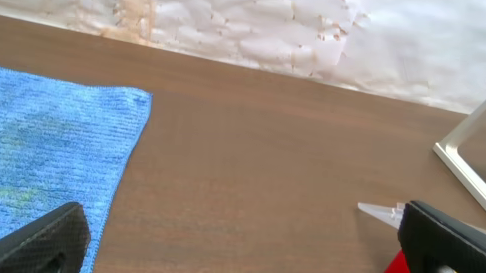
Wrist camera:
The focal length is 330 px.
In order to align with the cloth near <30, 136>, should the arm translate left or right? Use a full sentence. In the photo, the cloth near <30, 136> is found to the left of the gripper.
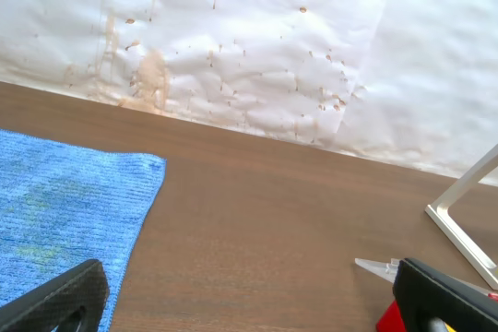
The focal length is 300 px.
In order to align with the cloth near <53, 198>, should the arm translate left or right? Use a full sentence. In the photo, the cloth near <53, 198> is found to the left of the gripper.
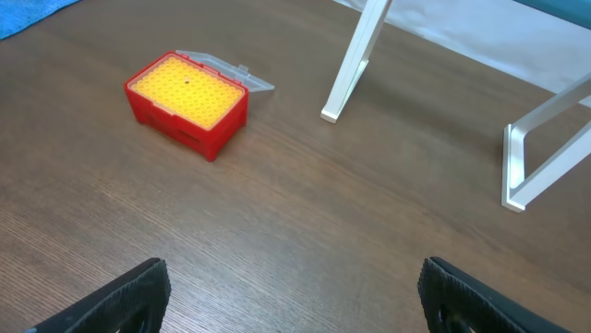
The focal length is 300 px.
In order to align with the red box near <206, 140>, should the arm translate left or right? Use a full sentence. In the photo, the red box near <206, 140> is found to the left of the gripper.
